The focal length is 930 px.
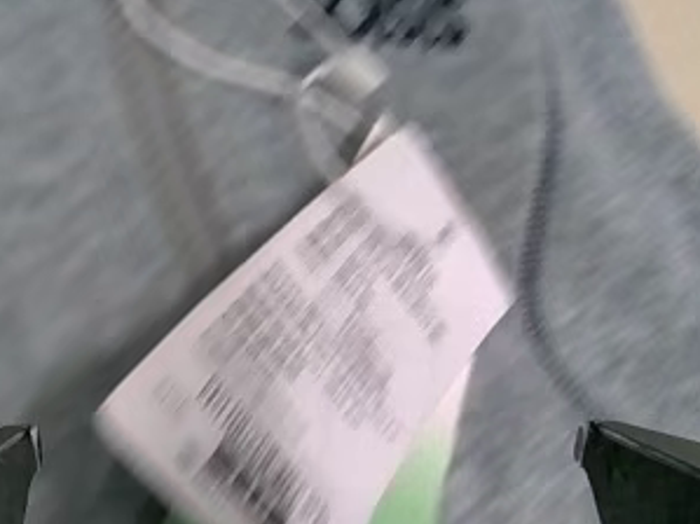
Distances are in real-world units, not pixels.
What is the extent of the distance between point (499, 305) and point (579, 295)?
35 millimetres

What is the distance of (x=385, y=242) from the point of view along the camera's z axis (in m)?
0.166

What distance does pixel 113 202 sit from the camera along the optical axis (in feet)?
0.446

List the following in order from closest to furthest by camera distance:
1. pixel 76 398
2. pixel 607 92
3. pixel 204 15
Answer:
pixel 76 398 < pixel 204 15 < pixel 607 92

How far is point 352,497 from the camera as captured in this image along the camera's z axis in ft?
0.438

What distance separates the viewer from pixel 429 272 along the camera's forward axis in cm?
17.3

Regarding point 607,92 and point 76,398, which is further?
point 607,92

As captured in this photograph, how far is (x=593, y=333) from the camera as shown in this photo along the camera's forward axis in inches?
8.38

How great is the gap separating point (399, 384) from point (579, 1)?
0.146m

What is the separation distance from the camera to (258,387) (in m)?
0.129

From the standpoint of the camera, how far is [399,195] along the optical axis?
17.5 centimetres

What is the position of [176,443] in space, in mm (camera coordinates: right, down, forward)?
(-22, 23, 113)

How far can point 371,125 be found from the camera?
0.181 m

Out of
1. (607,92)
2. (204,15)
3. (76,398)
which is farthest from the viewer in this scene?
(607,92)

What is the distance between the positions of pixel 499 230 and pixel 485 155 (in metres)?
0.017

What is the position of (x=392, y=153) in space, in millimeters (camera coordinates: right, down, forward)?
(7, -20, 179)

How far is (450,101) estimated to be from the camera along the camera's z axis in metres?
0.200

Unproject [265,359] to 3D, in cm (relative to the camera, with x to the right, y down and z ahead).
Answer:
(-1.2, 1.4, 13.2)

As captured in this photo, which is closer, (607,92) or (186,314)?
(186,314)

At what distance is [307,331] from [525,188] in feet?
0.281

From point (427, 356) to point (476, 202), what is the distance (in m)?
0.044

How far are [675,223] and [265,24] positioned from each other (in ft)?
0.396
